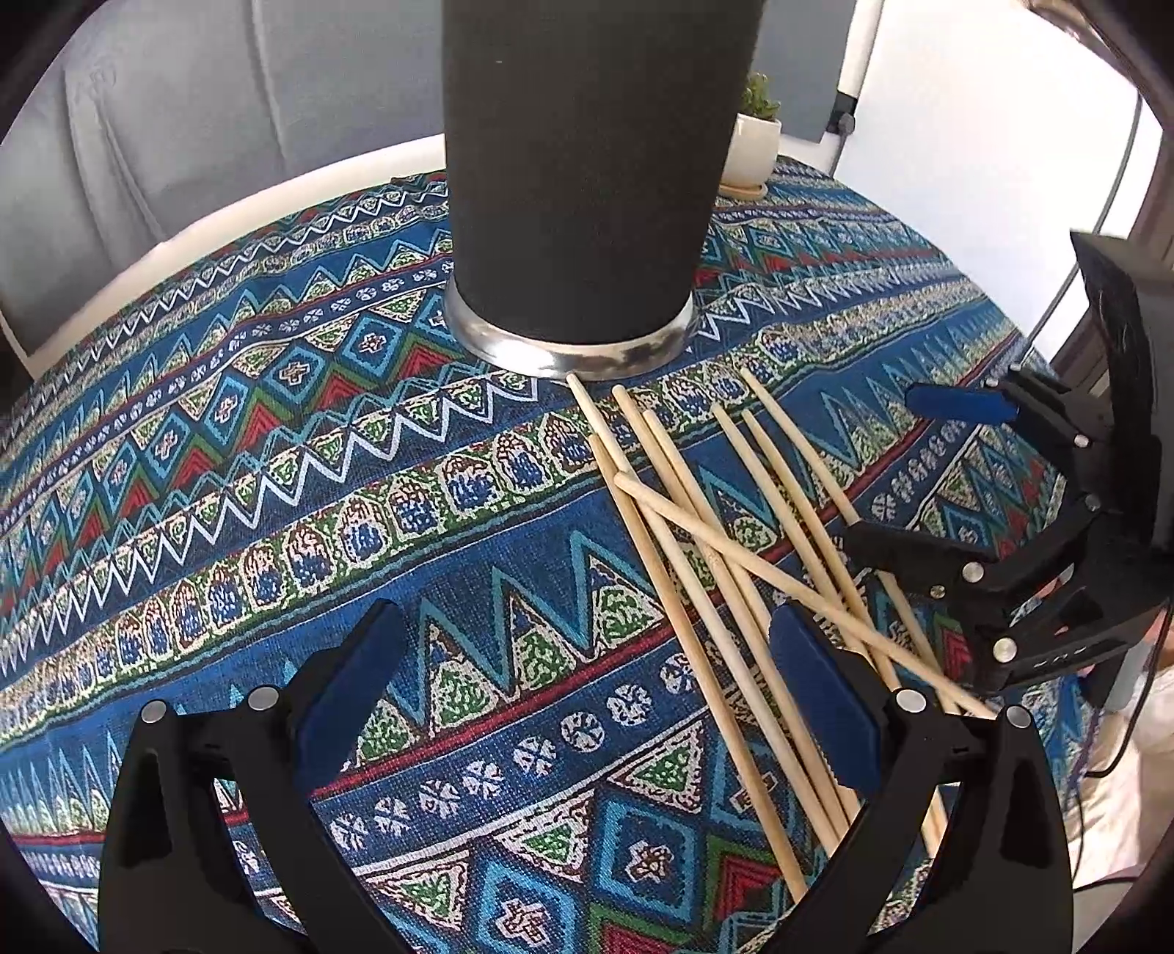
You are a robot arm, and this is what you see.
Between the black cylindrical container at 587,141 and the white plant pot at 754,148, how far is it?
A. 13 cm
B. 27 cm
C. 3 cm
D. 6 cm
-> B.
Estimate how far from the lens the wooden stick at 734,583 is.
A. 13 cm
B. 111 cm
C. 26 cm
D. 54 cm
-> A.
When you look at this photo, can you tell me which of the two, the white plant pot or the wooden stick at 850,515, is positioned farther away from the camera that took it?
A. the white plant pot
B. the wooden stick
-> A.
